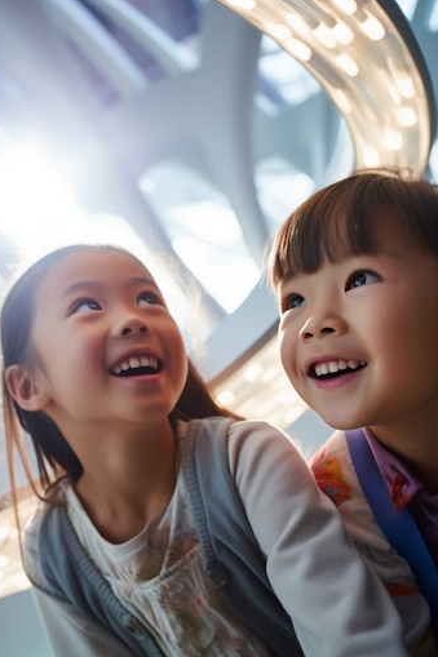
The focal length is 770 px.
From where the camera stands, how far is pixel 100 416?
0.68 m

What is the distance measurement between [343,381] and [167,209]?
7.51 feet

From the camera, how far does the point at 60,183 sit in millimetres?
2403

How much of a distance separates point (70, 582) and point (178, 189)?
240 cm

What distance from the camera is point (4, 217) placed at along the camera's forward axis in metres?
2.03

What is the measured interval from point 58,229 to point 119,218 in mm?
998

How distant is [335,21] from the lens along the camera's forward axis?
73cm

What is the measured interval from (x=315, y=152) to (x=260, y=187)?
9.1 inches

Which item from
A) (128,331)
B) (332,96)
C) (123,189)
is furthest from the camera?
(123,189)

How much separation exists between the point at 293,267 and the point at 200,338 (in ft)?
1.23

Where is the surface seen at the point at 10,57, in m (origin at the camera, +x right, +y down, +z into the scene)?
(-0.78, -1.02, 2.91)

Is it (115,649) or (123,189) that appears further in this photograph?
(123,189)

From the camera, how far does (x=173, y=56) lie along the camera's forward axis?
3.78 metres

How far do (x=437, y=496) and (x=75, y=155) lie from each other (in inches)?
95.2

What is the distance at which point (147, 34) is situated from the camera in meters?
3.92

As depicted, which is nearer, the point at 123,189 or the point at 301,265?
the point at 301,265

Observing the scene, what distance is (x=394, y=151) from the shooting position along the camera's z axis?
0.93m

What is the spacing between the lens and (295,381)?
66 cm

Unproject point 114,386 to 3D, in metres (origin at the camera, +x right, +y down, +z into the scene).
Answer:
(-0.09, 0.05, 0.68)

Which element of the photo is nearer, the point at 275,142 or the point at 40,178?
the point at 40,178

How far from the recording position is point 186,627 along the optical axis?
2.24ft

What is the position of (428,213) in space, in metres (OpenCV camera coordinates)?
(0.17, -0.10, 0.65)

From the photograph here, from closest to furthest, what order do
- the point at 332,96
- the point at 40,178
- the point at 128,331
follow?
1. the point at 128,331
2. the point at 332,96
3. the point at 40,178
